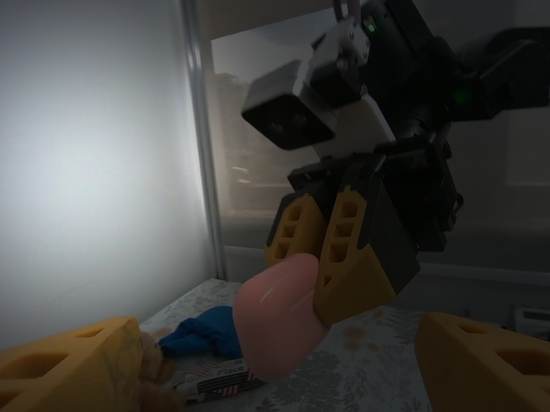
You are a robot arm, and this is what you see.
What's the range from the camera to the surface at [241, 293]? Somewhere near 13.9 cm.
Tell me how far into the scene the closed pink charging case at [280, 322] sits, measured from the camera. Looks like 13.6 cm.
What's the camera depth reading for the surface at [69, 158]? Maybe 65.0 cm.
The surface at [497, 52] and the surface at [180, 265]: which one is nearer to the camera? The surface at [497, 52] is closest.
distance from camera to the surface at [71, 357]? 6.9 cm from the camera.
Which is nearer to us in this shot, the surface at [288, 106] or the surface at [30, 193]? The surface at [288, 106] is closest.
